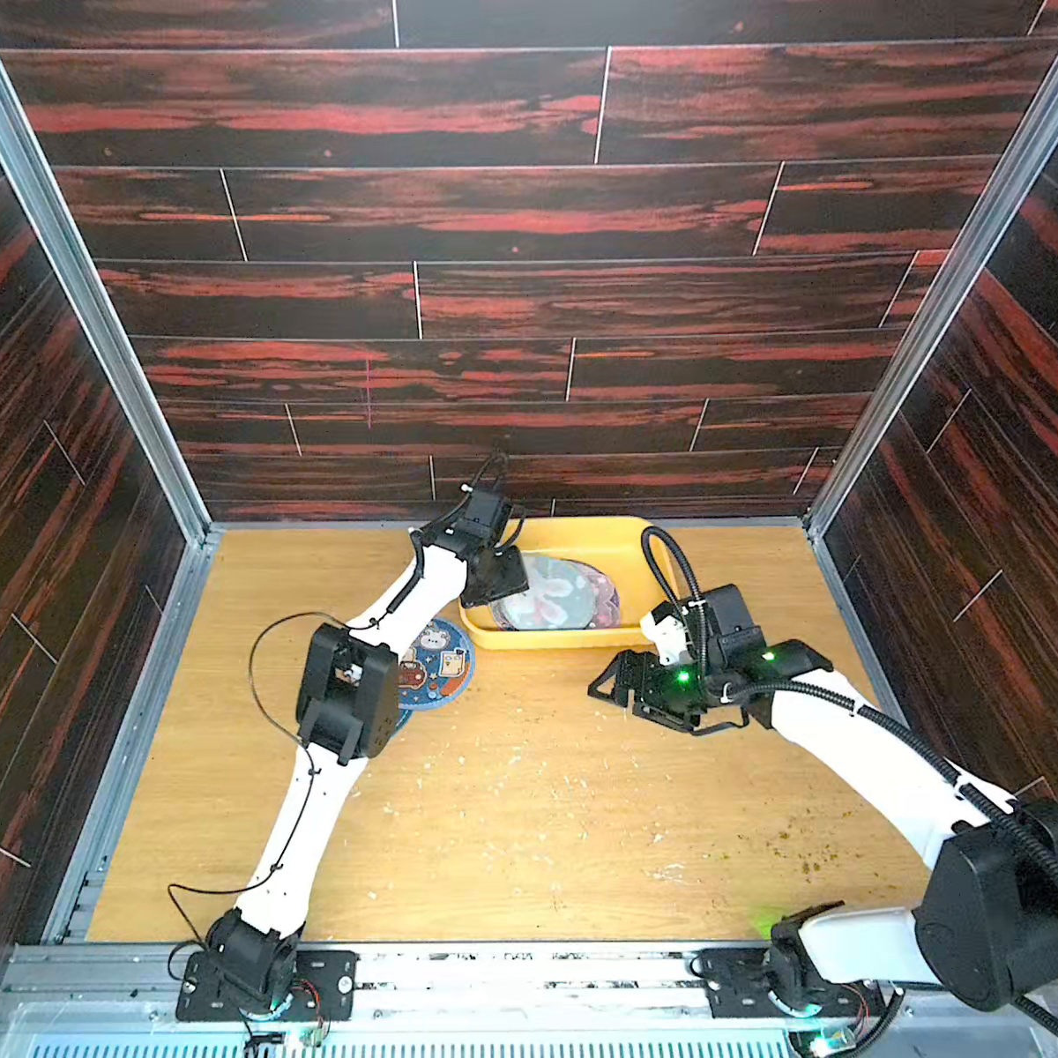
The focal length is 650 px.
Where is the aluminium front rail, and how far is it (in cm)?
(123, 1001), 73.9 cm
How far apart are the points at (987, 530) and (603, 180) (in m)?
0.66
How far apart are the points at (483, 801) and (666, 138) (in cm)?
85.3
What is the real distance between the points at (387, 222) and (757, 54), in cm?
44.7
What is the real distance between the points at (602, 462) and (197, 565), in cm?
76.8
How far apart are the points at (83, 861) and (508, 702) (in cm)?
63.0
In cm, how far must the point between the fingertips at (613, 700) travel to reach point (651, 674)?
10.6
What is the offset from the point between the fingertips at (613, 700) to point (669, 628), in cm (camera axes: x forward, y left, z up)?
-5.3, -5.8, 9.8
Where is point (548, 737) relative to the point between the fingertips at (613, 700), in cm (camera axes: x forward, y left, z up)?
10.6, 7.2, -7.3
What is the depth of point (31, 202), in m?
0.79
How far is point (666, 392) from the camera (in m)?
1.02
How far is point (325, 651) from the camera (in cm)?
64.9
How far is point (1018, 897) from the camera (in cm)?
41.3
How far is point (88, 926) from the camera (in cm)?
79.4
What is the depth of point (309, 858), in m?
0.67
